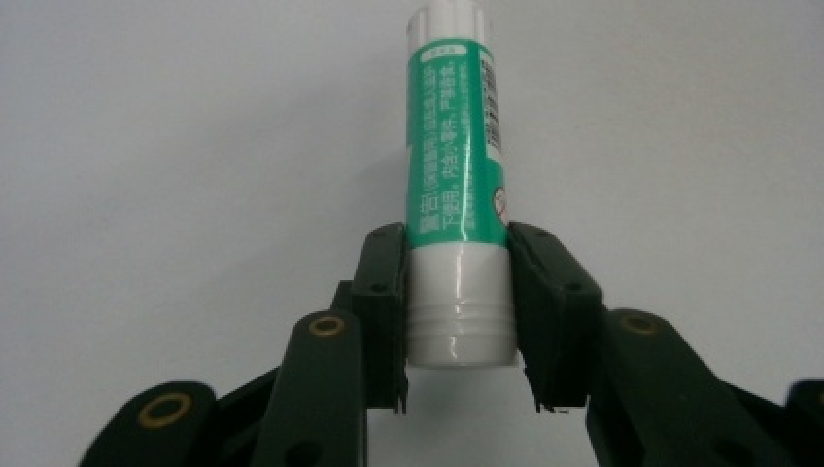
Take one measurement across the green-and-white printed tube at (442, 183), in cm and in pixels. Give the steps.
Physical span ≈ 1.9 cm
Endpoints: (409, 183), (502, 183)
Span in pixels = 502 - 409 = 93 px
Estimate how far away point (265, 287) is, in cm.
13.9
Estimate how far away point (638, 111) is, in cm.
18.1
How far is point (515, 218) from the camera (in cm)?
15.6
